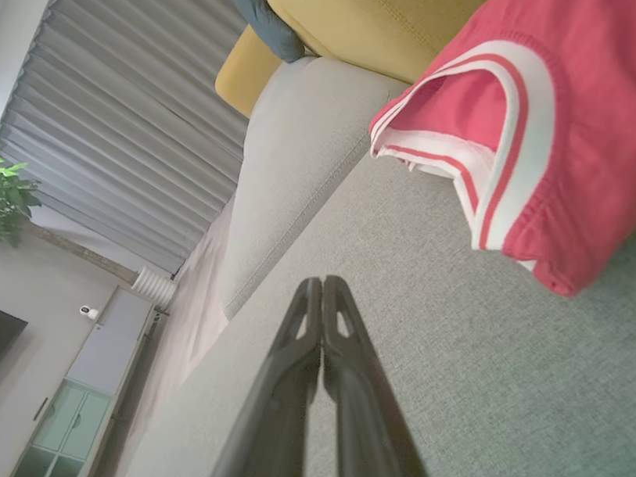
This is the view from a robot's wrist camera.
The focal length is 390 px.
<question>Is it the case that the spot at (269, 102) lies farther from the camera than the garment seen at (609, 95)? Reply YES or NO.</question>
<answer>YES</answer>
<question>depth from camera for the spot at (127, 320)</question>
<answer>The spot at (127, 320) sits about 294.6 cm away.</answer>
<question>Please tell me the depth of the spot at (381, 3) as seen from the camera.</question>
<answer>50.8 cm or so.</answer>
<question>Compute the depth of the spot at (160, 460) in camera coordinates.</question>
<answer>Its depth is about 45.3 cm.</answer>
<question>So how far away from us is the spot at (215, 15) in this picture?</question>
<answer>Around 333.4 cm.</answer>
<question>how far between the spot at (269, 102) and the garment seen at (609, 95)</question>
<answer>Around 180.6 cm, point to point.</answer>
